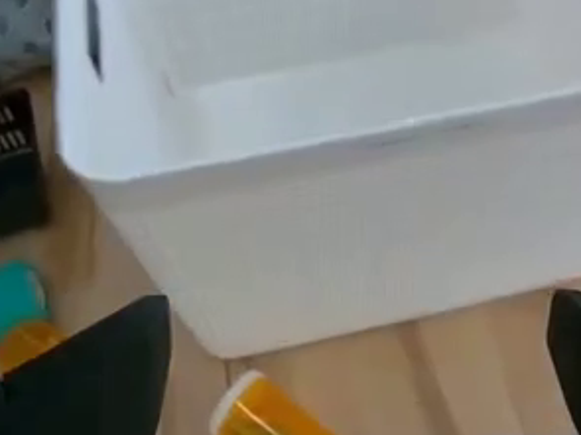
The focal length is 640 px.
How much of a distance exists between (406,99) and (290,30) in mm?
114

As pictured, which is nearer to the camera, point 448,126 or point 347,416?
point 448,126

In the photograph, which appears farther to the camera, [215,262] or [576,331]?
[215,262]

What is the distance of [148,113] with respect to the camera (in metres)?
0.45

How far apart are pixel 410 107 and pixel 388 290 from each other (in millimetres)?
211

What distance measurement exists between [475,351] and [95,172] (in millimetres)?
282

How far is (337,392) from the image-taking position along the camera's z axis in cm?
41.0

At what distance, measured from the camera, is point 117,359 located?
82 mm

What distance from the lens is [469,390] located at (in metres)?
0.40

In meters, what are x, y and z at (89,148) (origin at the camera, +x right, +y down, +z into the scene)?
(-0.083, -0.029, 0.270)

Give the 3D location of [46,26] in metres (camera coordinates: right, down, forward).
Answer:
(-0.204, -0.161, 0.546)

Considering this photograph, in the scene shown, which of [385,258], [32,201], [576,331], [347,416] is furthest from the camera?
[32,201]

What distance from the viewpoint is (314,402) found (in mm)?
407

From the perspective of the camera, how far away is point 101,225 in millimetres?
503

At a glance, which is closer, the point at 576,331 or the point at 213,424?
the point at 576,331

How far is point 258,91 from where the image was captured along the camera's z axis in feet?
1.83

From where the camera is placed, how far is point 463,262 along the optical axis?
36.9 cm

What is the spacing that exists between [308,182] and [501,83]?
0.34 m

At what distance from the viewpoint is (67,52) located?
0.931 feet

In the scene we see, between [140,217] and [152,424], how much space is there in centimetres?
17.4

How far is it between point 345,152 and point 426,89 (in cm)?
31.8

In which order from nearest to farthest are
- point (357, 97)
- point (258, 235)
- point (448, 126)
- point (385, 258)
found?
point (448, 126) → point (258, 235) → point (385, 258) → point (357, 97)

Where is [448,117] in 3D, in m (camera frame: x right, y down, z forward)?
(0.062, -0.039, 0.248)
